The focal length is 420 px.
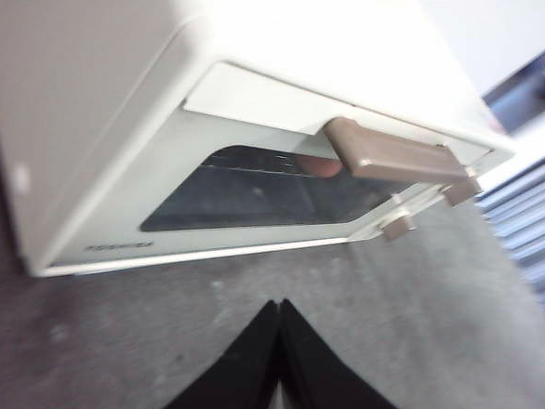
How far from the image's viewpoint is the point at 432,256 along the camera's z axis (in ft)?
2.12

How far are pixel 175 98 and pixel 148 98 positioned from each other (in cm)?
1.0

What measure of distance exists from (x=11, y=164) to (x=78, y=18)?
106 mm

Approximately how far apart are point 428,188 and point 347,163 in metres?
0.22

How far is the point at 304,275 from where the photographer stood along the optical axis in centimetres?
42.4

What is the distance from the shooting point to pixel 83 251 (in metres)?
0.23

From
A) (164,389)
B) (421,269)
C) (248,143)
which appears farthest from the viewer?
(421,269)

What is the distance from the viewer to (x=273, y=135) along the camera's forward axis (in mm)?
186

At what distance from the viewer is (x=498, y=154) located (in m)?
0.36

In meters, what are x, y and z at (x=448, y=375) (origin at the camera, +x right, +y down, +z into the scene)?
(0.209, 0.203, 0.498)

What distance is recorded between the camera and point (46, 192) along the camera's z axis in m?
0.20

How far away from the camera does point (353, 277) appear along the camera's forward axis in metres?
0.48

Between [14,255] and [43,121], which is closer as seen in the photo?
[43,121]

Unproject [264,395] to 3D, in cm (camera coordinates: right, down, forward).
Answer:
(-0.2, 4.2, 9.2)

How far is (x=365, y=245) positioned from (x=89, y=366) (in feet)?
1.18

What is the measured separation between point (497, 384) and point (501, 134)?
1.277 ft

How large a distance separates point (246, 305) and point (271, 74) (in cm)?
24.7

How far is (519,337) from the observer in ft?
2.28

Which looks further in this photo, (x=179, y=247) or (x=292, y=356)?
(x=179, y=247)

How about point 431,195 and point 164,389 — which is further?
point 431,195

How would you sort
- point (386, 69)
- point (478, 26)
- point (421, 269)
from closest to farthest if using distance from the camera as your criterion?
1. point (386, 69)
2. point (421, 269)
3. point (478, 26)

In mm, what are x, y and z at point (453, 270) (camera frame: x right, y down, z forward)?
(286, 105, 664)

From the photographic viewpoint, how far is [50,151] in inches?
7.79
